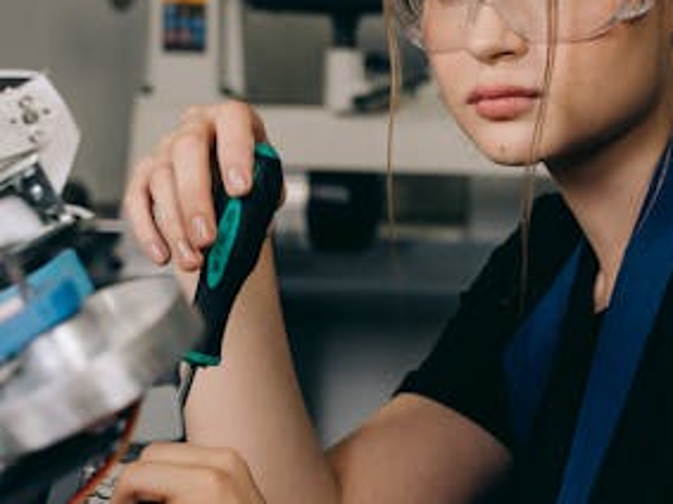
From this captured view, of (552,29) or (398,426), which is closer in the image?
(552,29)

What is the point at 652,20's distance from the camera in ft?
4.06

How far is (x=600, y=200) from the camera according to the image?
131cm

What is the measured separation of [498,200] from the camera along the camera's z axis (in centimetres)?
273

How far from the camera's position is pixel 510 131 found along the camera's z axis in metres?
1.22

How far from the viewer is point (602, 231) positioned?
1327 millimetres

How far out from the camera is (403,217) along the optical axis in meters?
2.72

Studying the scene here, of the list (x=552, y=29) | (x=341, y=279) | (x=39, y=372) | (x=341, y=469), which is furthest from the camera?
(x=341, y=279)

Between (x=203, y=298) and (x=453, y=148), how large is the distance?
97cm

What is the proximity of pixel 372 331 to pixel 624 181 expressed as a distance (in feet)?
4.42

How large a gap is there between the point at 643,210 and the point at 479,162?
884mm

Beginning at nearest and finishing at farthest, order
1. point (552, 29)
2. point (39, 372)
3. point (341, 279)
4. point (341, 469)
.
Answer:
point (39, 372) → point (552, 29) → point (341, 469) → point (341, 279)

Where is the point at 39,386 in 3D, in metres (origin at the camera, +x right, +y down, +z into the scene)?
(-0.12, 0.05, 0.66)

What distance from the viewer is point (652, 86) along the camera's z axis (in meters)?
1.26

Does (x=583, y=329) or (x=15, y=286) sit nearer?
(x=15, y=286)

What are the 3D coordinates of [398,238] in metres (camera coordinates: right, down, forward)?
(0.10, -0.02, 2.59)

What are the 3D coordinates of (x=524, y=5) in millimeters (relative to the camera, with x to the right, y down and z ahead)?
(136, -179, 1208)

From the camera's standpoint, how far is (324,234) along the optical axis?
2257mm

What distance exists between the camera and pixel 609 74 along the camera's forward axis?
4.02ft

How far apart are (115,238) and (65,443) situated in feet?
4.03

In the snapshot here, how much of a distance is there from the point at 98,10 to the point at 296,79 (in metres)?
0.37

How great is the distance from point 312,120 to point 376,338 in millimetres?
503

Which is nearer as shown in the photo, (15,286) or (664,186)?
(15,286)
